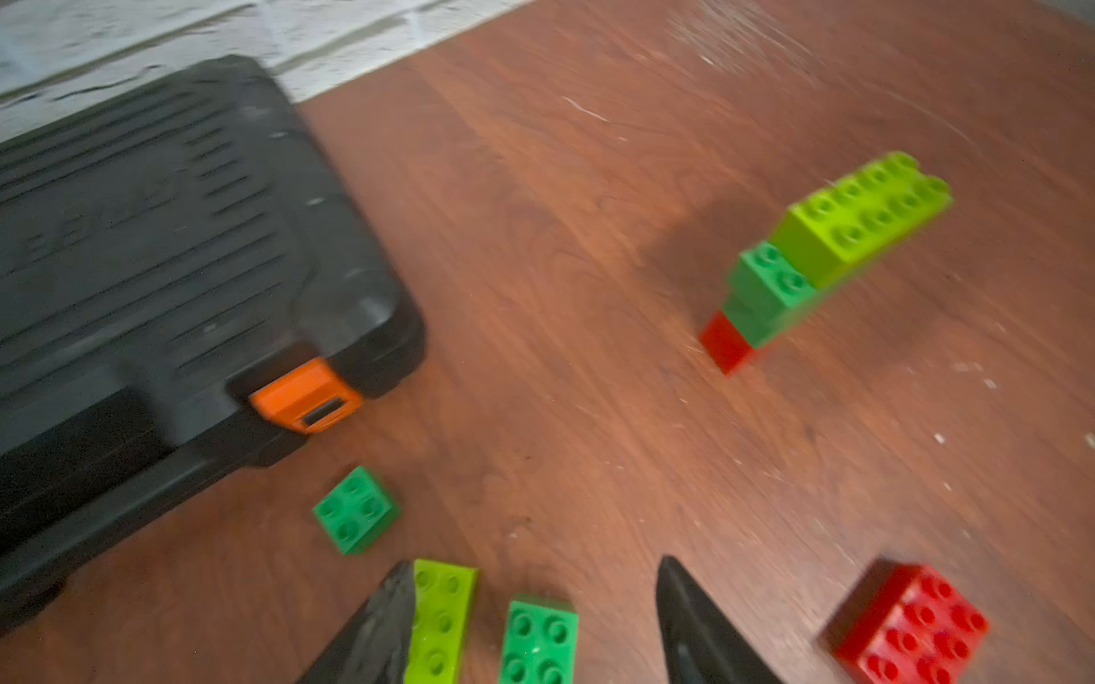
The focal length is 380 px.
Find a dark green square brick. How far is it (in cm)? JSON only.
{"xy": [538, 640], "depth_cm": 17.3}
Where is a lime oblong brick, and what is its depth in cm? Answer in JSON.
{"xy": [442, 623], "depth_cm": 19.3}
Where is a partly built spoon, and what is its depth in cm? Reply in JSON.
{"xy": [830, 249], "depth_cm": 16.2}
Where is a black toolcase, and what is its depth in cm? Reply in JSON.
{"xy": [177, 265], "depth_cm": 21.7}
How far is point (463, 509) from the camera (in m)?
0.232
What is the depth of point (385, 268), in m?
0.221
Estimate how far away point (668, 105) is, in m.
0.369
